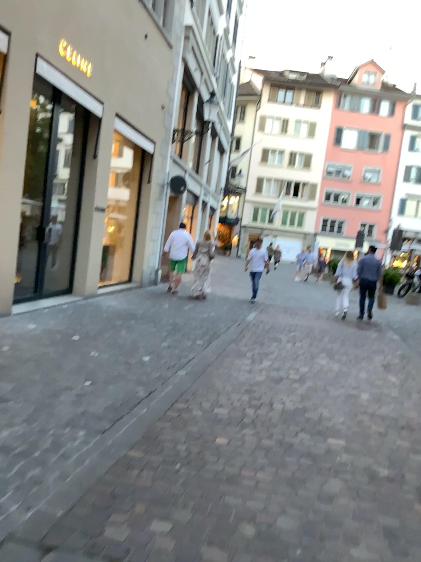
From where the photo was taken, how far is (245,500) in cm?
252

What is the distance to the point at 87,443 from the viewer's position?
299 cm

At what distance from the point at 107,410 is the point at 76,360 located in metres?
0.98

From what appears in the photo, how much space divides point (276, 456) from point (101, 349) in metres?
2.28

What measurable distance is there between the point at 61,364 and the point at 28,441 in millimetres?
1291

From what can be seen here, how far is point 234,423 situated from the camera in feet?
11.8

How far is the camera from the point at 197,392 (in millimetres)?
4098

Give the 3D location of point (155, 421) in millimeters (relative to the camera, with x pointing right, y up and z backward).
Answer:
(-401, -1086, -3463)

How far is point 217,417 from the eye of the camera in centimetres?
368

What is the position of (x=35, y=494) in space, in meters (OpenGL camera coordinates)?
(-0.89, -1.12, -2.39)

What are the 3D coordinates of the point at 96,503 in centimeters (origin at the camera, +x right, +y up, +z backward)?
(-57, -115, -236)

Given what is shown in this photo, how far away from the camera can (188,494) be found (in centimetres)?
251

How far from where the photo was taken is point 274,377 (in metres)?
4.70

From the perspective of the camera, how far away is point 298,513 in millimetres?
2451

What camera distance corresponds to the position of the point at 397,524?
7.97 feet
